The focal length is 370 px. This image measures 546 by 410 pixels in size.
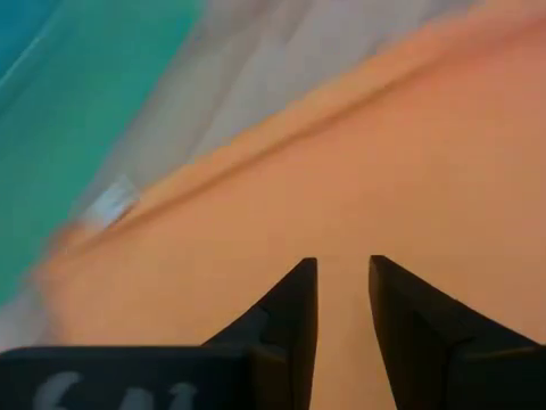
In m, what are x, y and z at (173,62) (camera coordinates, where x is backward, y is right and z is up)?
(-0.237, -0.062, 0.089)

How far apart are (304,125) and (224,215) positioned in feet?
0.198

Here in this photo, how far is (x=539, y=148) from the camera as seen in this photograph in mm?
147

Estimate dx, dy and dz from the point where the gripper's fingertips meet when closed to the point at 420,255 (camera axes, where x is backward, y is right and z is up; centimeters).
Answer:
(-3.6, 3.9, 0.0)

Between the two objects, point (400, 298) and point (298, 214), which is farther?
point (298, 214)

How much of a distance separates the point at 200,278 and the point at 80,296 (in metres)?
0.063

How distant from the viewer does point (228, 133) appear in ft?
0.654

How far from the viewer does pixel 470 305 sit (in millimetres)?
131

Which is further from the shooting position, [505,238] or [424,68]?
[424,68]

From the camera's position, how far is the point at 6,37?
0.266m

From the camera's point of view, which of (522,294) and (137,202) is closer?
(522,294)

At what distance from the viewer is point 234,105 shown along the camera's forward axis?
0.207 m

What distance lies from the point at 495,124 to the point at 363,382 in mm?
124

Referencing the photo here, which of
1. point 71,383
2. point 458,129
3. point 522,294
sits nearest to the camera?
point 71,383

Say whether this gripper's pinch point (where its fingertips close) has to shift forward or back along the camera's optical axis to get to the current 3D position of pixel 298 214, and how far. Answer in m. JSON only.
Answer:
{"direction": "forward", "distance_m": 0.059}

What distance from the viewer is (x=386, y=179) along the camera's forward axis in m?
0.162

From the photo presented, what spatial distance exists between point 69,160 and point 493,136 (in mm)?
219

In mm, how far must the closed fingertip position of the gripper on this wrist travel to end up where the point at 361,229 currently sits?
52

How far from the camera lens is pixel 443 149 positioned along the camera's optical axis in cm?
16.0

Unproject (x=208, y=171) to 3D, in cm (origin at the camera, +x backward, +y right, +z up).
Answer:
(-19.3, -3.2, 1.7)

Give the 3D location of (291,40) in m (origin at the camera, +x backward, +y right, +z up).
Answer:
(-0.215, 0.011, 0.096)

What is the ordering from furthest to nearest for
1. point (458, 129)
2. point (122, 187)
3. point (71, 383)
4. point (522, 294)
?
point (122, 187) > point (458, 129) > point (522, 294) > point (71, 383)

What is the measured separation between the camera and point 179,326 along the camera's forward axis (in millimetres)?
162

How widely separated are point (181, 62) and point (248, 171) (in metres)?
0.098

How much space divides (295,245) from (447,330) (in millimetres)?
104

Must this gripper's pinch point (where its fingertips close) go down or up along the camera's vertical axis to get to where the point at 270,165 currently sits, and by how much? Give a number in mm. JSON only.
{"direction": "up", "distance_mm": 40}

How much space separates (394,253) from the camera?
147 mm
